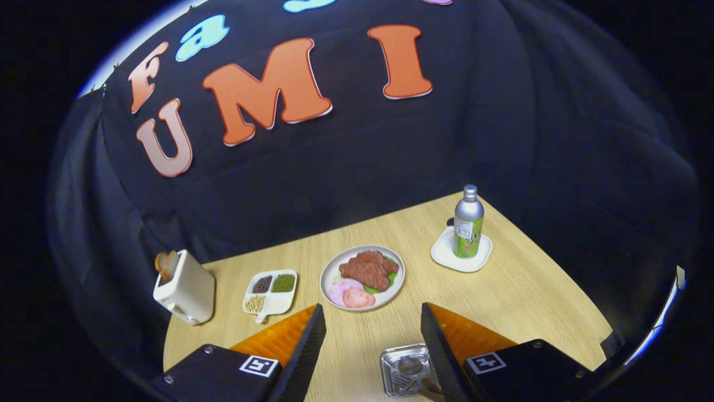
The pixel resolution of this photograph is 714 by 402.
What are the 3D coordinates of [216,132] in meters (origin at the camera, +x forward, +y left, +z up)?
(0.606, 0.466, 0.267)

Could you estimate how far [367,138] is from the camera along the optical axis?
26.71 inches

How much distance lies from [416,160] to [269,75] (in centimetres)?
57.2

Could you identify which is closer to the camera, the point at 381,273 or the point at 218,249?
the point at 381,273

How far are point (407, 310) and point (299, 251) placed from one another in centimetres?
41.9

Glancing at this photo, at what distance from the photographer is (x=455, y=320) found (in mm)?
102

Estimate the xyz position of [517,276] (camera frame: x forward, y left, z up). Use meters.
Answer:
(0.371, -0.345, -0.182)

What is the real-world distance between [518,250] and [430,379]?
39.4 centimetres

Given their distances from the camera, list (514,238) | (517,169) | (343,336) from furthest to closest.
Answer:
(517,169)
(514,238)
(343,336)

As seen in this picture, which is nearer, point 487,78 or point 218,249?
point 487,78

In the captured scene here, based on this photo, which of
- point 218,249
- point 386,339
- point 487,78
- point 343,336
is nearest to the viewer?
point 386,339

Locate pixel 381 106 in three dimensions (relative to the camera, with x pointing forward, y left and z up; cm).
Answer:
(62.3, -6.7, 32.7)

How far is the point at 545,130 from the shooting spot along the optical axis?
567 mm

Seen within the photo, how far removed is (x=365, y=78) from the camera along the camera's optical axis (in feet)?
1.87

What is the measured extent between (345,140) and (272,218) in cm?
42.7

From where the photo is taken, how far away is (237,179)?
2.331 feet

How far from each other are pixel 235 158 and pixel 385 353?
2.447ft

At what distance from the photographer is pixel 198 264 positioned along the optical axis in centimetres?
57.4

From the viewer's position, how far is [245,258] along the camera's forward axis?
2.430 ft

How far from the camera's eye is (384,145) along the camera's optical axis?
694 millimetres

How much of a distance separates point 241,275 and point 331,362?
1.559 ft

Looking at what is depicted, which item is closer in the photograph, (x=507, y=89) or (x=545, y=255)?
(x=545, y=255)

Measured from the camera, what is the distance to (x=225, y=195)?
73.9 cm
